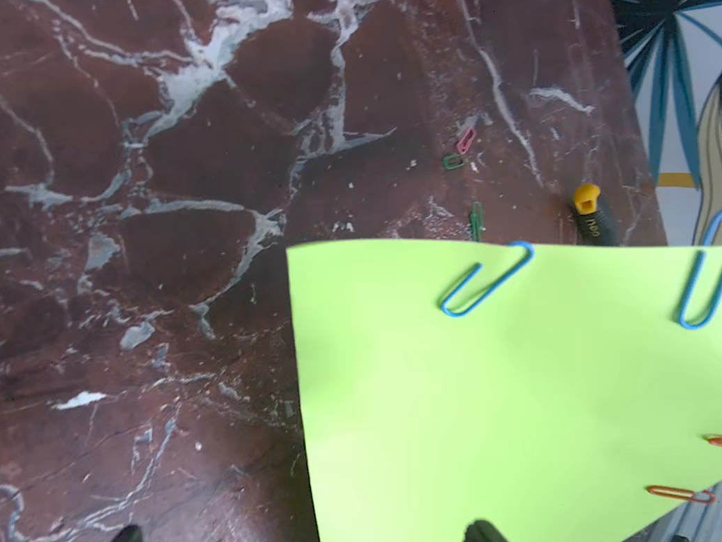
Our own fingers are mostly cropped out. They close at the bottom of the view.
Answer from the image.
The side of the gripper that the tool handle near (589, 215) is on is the right.
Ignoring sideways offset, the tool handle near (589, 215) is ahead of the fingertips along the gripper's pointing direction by 316 millimetres.
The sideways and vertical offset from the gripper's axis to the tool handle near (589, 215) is 242 millimetres right and 50 millimetres down.
